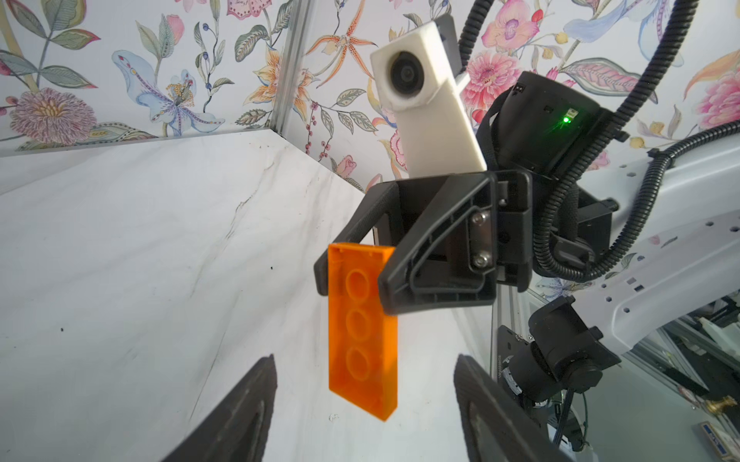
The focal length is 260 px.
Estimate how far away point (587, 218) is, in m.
0.213
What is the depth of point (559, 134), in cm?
16.2
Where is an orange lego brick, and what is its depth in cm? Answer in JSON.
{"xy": [363, 332], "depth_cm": 10.0}
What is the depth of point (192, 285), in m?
0.318
